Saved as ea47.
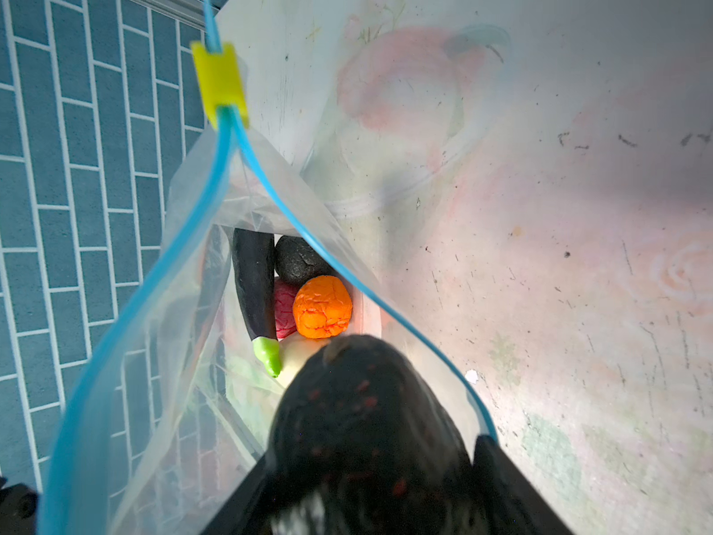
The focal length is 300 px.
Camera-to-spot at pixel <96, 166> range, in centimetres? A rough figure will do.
55 centimeters.

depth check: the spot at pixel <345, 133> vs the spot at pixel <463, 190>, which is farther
The spot at pixel <345, 133>.

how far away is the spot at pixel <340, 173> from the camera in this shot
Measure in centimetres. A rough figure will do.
33 centimeters.

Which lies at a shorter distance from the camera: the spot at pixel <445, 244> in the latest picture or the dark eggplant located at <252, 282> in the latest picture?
The spot at pixel <445, 244> in the latest picture.

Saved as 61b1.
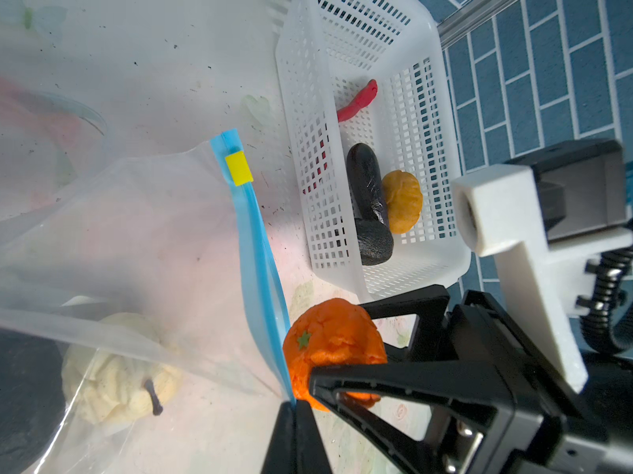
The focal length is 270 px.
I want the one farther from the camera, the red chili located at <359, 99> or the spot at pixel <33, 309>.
The red chili located at <359, 99>.

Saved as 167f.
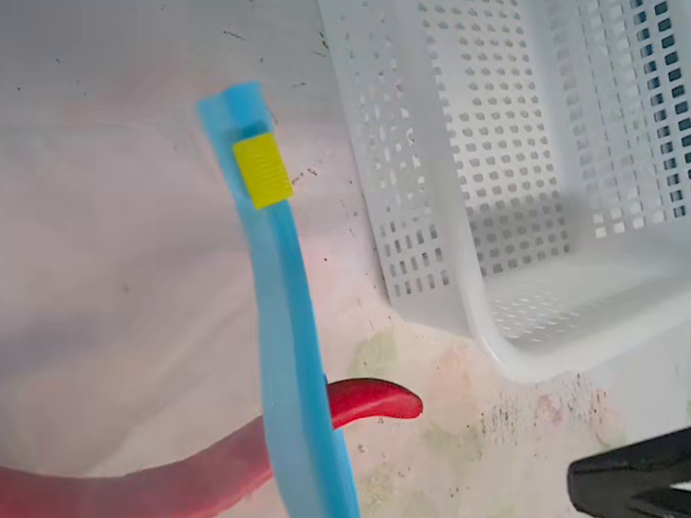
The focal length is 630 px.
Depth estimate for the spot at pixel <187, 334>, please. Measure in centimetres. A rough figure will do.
30 centimeters.

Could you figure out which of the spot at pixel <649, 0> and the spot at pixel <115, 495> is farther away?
The spot at pixel <649, 0>.

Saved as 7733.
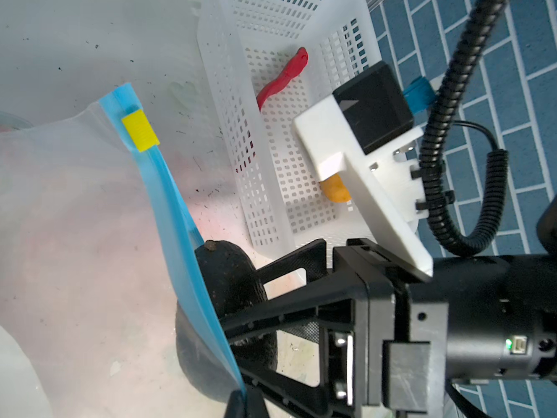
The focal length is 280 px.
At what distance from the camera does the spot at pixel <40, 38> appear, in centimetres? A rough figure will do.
25 centimeters.

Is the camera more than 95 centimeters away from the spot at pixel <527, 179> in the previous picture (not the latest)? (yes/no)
No.

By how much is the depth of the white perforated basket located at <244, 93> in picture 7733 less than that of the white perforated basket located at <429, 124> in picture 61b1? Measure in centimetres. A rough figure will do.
14 centimeters.

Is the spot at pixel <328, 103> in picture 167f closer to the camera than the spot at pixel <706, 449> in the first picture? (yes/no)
No.

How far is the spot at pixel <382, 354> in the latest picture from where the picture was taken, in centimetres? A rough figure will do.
11 centimeters.

